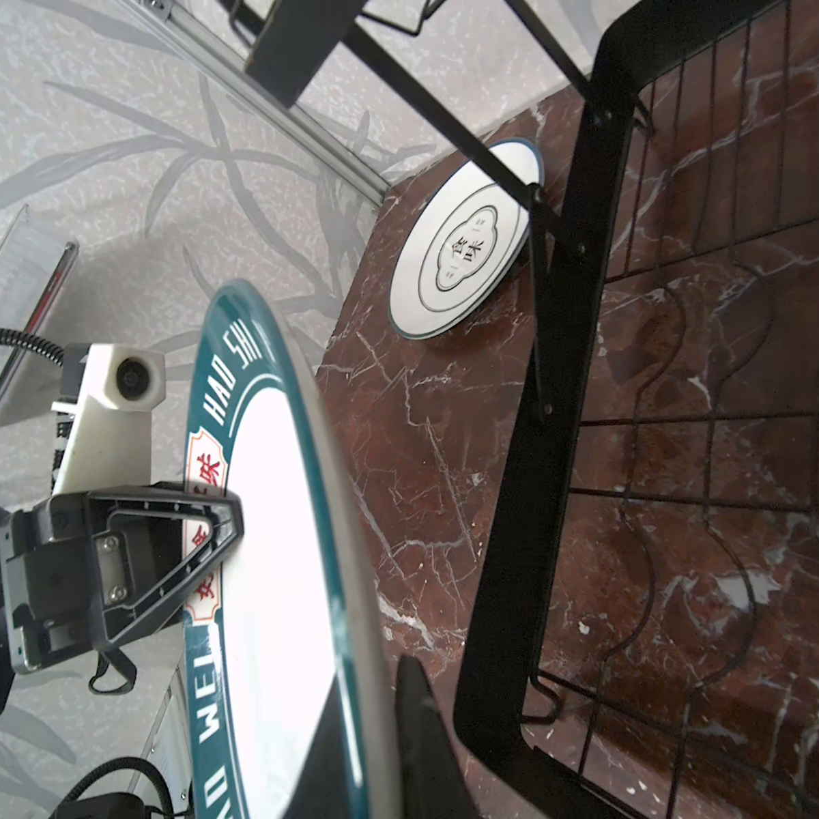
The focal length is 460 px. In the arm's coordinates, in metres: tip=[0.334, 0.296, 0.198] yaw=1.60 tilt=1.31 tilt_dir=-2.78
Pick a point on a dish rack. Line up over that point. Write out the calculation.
Dish rack: at (757, 629)
Going straight down, the gripper lands at: (740, 749)
Offset right in the picture ≈ 0.023 m
Offset up in the picture ≈ 0.037 m
Picture right, in the arm's axes = (cos(yaw), sin(yaw)) = (cos(1.60), sin(1.60)) = (-0.029, 1.000)
Picture up, in the arm's axes = (-sin(yaw), cos(yaw)) = (-1.000, -0.029)
Move = offset right × picture right + offset up × picture up = 0.023 × (-0.029, 1.000) + 0.037 × (-1.000, -0.029) = (-0.038, 0.022) m
New position = tip + move = (0.334, 0.296) + (-0.038, 0.022) = (0.296, 0.318) m
Distance to move = √((-0.038)² + 0.022²) = 0.044 m
Lined up already (within 0.02 m)? 0.044 ≥ 0.02, so no
